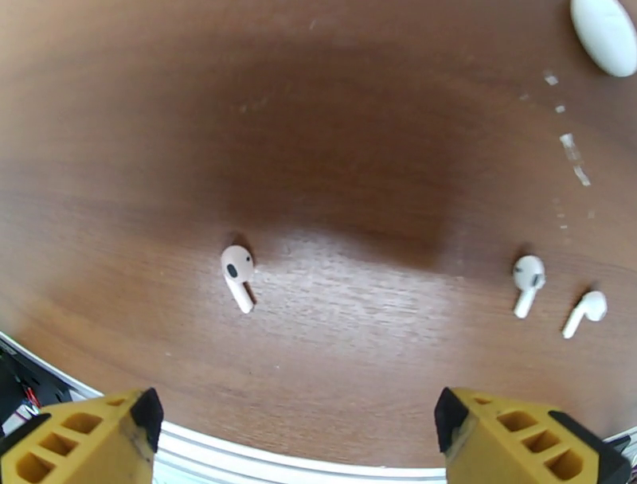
Question: Tracing a straight line with your finger from the white earbuds at pixel [528, 280] toward the lone earbud at pixel [237, 275], do you move right or left?
A: left B: right
Answer: A

Question: Which vertical edge of the frame is not the closest one to the white earbuds at pixel [528, 280], right or left?
A: right B: left
Answer: B

